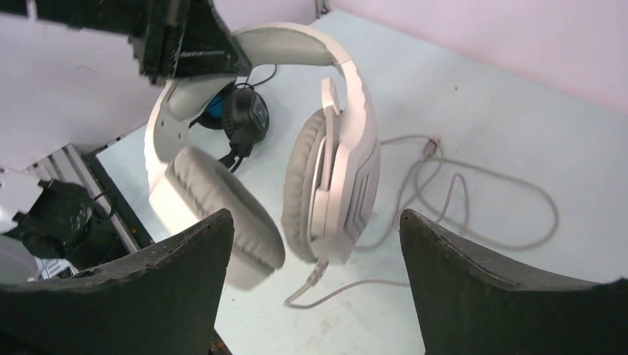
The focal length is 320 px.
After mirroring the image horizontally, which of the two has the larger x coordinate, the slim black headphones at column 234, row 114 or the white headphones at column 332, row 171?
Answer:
the slim black headphones
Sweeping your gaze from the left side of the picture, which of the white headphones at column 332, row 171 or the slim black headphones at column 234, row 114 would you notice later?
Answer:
the white headphones
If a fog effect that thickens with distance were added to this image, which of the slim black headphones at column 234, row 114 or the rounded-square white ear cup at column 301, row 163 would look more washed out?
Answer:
the slim black headphones
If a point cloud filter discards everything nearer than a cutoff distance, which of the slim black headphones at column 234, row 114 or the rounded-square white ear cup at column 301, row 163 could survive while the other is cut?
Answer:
the slim black headphones
